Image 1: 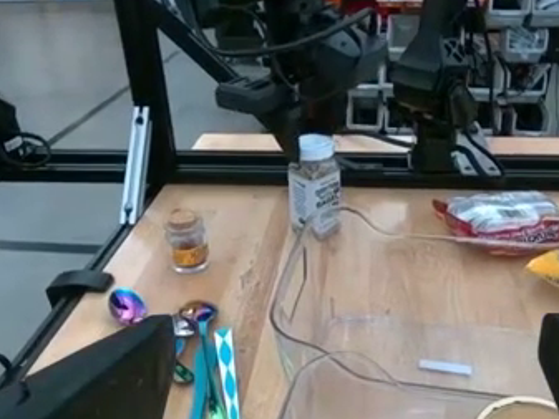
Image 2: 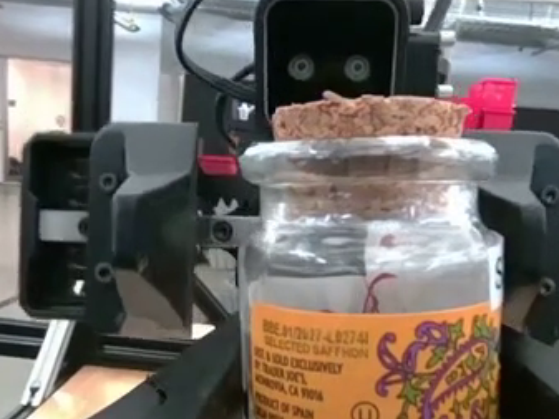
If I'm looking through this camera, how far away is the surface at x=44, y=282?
Close to 7.3 inches.
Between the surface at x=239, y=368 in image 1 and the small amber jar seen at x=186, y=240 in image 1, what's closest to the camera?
Looks like the surface at x=239, y=368 in image 1.
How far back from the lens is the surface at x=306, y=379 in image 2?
About 3.0 inches.
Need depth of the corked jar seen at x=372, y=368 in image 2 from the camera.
2.9 inches.
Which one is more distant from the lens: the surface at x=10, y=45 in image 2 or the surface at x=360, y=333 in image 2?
That would be the surface at x=10, y=45 in image 2.
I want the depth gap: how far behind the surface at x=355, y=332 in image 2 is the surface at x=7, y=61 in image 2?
Approximately 197.2 inches.
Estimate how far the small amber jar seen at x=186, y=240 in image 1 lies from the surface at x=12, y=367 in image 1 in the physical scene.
~7.4 inches
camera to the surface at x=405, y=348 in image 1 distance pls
17.1 inches, roughly.
